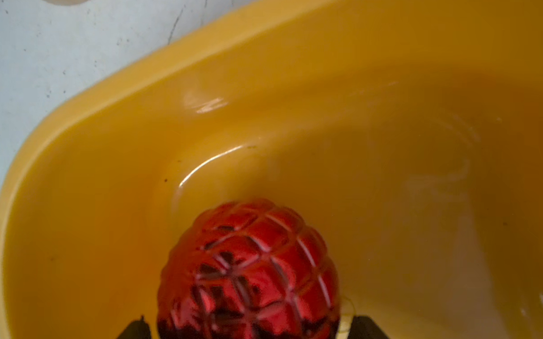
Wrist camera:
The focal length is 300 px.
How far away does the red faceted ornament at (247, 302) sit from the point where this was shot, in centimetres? The red faceted ornament at (247, 302) sits about 7.6 centimetres away.
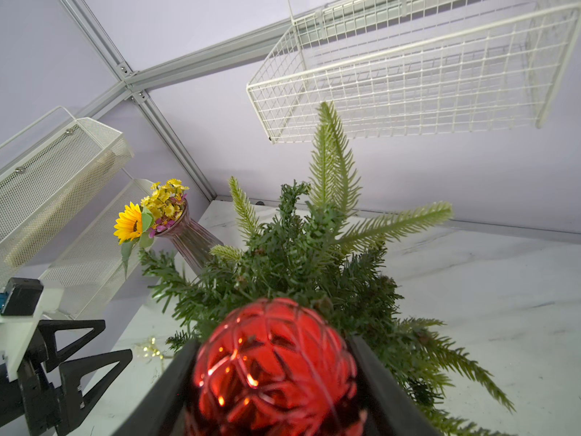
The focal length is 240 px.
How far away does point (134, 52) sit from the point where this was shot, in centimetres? Point (134, 52) sits about 52.8 centimetres away.
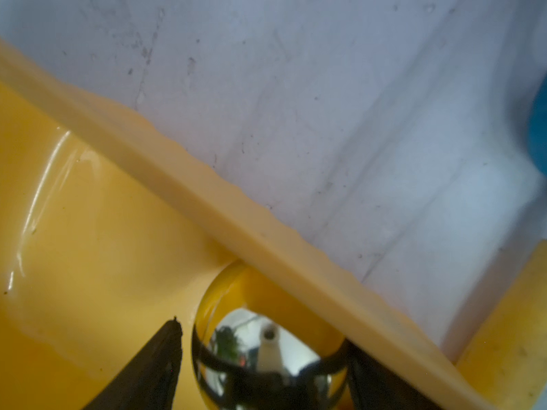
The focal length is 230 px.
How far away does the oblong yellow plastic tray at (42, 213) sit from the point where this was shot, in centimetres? The oblong yellow plastic tray at (42, 213) sits about 11.5 centimetres away.
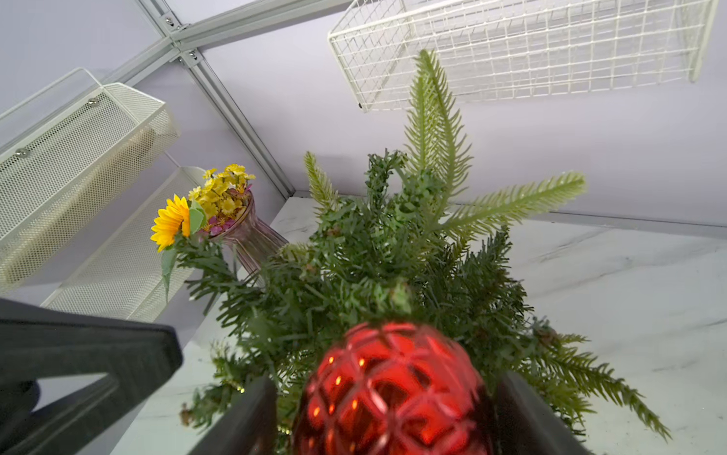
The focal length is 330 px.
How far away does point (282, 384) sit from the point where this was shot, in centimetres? Point (282, 384) sits about 12.0 centimetres away.
